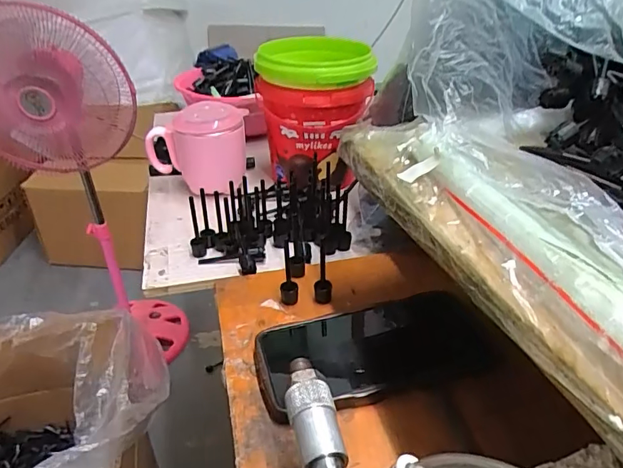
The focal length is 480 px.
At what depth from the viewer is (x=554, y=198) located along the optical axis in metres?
0.22

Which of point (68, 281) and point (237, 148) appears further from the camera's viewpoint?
point (68, 281)

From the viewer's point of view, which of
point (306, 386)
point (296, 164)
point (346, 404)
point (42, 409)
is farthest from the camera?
point (42, 409)

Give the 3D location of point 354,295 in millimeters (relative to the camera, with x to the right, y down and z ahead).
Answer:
(37, 52, 415)

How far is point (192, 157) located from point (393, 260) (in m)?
0.28

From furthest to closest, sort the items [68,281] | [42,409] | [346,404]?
1. [68,281]
2. [42,409]
3. [346,404]

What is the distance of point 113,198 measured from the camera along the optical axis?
1.49 meters

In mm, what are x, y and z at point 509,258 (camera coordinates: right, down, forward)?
(87, 11, 212)

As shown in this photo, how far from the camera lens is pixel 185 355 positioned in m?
1.30

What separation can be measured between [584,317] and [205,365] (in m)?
1.20

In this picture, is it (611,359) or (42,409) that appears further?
(42,409)

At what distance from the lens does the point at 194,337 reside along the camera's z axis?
135.5cm

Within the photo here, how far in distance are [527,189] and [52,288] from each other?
1729 millimetres

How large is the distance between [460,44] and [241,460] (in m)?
0.28

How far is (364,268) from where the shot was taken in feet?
1.46

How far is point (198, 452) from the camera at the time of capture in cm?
107.6

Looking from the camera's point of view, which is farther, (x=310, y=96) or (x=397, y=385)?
(x=310, y=96)

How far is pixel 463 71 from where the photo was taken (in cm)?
27.6

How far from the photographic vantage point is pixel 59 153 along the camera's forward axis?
1001 millimetres

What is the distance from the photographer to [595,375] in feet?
0.53

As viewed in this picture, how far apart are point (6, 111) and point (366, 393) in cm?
94.6

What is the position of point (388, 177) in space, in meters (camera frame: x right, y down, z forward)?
(0.048, -0.036, 0.303)

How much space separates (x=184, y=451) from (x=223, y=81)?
2.699ft
